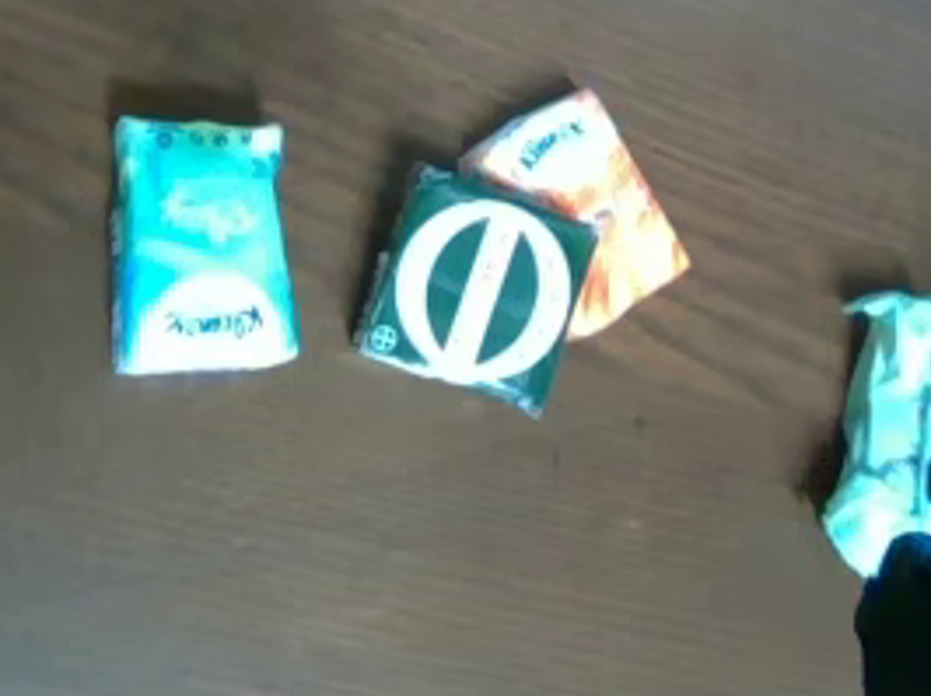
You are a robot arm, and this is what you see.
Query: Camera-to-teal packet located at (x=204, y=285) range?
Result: 33 cm
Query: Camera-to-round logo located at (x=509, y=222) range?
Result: 36 cm
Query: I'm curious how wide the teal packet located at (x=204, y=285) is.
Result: 5 cm
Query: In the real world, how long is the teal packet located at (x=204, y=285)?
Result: 7 cm
